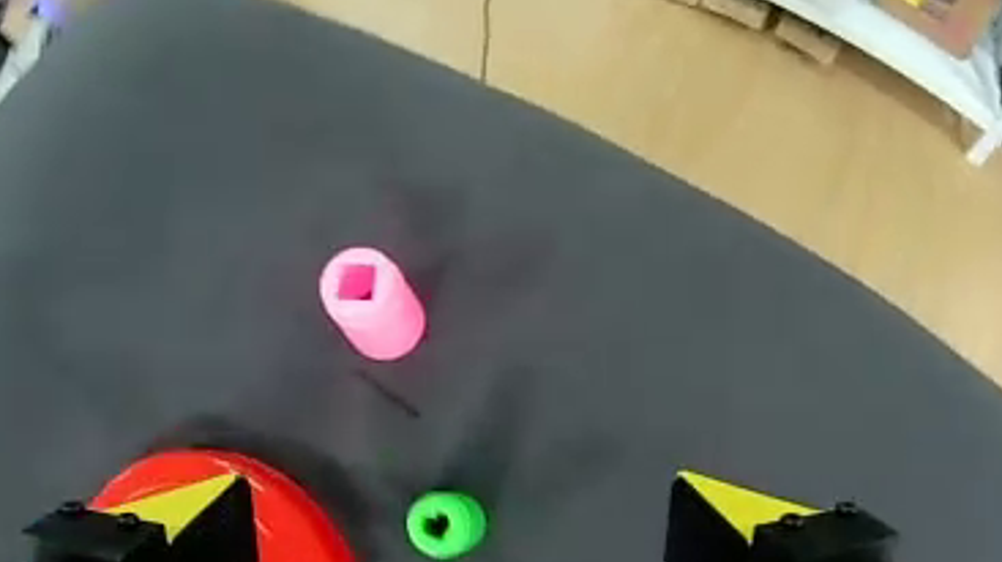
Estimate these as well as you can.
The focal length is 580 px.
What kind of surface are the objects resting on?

A dark grey tabletop or mat

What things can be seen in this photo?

A pink cylinder, a green cylinder with a hole, part of a round red object, a thin dark mark or stick, black and yellow gripper fingers, and part of a white shelf or table over a wooden floor.

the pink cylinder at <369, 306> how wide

~0.037 metres

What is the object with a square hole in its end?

A pink cylinder

